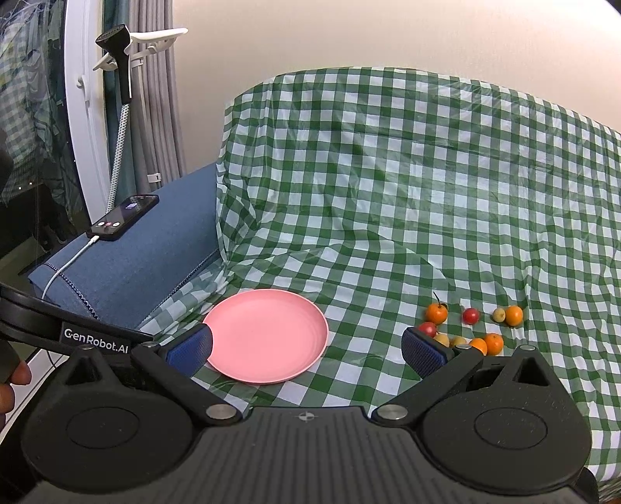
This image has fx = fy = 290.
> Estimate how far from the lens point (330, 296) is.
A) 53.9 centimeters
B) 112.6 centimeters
A
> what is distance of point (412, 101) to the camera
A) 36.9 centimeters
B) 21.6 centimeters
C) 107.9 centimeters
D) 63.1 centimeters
D
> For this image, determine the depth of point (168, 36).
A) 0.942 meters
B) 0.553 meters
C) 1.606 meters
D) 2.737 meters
B
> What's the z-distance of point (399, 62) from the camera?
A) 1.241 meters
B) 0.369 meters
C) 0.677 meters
C
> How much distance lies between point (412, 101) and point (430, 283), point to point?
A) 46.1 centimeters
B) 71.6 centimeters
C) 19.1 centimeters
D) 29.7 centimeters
A
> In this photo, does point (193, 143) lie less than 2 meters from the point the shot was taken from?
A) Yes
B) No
A
